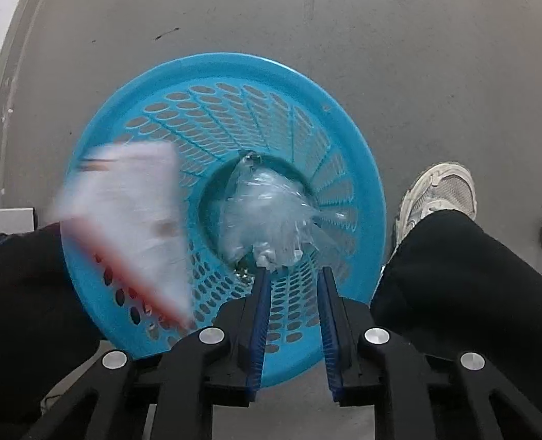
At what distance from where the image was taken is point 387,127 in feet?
1.385

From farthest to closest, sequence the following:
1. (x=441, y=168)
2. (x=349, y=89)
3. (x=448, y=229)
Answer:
(x=349, y=89)
(x=441, y=168)
(x=448, y=229)

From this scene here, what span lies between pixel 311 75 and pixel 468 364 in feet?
1.472

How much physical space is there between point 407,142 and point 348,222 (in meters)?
0.242

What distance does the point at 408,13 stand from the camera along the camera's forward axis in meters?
0.403

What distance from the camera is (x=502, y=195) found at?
40.1 cm

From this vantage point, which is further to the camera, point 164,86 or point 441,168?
point 441,168

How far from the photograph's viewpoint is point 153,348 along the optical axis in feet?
0.812

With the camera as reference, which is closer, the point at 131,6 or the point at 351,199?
the point at 351,199

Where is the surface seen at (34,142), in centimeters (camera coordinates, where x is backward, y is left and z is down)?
(-51.2, 49.7, -15.1)

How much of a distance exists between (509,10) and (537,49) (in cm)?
9.2

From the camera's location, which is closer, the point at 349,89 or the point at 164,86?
the point at 164,86

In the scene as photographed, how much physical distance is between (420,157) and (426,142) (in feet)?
0.083

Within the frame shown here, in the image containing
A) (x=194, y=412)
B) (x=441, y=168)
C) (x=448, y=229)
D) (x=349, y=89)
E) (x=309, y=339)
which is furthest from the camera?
(x=349, y=89)

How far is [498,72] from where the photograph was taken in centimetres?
38.7

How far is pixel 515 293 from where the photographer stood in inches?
5.85

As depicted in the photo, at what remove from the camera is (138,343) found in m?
0.244

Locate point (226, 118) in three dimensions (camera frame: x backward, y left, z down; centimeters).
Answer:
(-31.1, 4.6, -10.4)

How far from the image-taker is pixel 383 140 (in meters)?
0.424

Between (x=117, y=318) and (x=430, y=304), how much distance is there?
25.9 cm

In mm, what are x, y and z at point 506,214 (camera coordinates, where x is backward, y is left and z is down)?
(-401, -370, -3)

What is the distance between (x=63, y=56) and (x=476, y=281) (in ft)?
2.505

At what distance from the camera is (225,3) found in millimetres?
443
